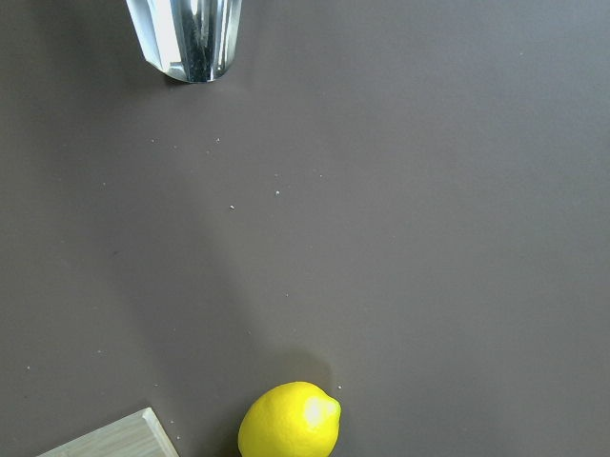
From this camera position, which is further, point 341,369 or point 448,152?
point 341,369

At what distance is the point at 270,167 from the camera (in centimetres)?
36.2

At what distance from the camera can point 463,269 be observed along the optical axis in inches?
14.68

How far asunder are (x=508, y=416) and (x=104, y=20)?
47.7 cm

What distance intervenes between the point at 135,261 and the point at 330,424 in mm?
206

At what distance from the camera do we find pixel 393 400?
1.280 ft

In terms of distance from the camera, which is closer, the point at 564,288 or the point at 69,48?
the point at 69,48

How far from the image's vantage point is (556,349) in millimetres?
383

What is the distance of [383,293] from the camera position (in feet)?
1.23

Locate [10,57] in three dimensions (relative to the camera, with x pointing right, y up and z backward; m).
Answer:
(-0.237, 0.136, -0.351)

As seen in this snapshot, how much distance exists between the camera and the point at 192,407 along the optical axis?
392 mm

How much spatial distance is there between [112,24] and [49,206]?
6.18 inches

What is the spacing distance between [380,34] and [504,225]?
18.5 centimetres

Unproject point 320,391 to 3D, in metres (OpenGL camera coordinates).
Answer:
(0.012, -0.132, -0.352)

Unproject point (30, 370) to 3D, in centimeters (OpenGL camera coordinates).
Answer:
(-24.2, -12.7, -38.7)

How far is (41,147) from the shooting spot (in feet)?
1.18

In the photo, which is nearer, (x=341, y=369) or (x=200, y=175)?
(x=200, y=175)

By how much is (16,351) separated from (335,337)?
28.0 cm

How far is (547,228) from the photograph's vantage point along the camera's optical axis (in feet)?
1.20

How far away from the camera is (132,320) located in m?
0.38

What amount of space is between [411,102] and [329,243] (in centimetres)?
13.2
